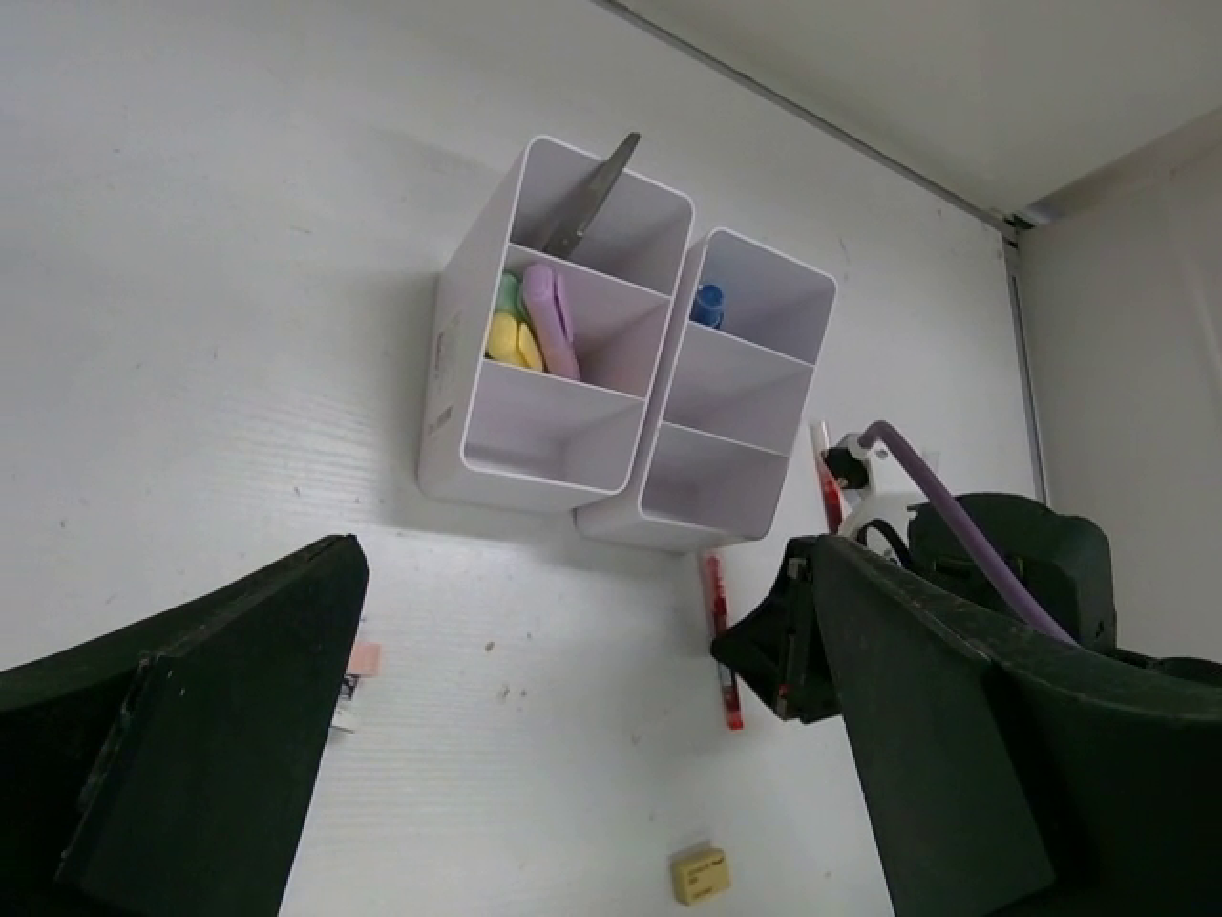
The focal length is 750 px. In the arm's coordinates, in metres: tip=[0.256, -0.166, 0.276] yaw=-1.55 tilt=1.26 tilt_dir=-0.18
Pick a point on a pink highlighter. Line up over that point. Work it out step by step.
Pink highlighter: at (545, 297)
Going straight down, the gripper lands at: (322, 646)
Error right in the picture ≈ 0.060 m
Error up in the picture ≈ 0.152 m
Picture right, in the arm's axes = (cos(yaw), sin(yaw)) = (cos(-1.55), sin(-1.55)) = (0.021, -1.000)
Picture up, in the arm's axes = (-sin(yaw), cos(yaw)) = (1.000, 0.021)
Move = error right × picture right + error up × picture up = 0.060 × (0.021, -1.000) + 0.152 × (1.000, 0.021) = (0.153, -0.057) m
New position = tip + move = (0.256, -0.166) + (0.153, -0.057) = (0.409, -0.223) m
Length of the move = √(0.153² + (-0.057)²) = 0.163 m
Lined up before moving (within 0.02 m)? 0.163 ≥ 0.02, so no
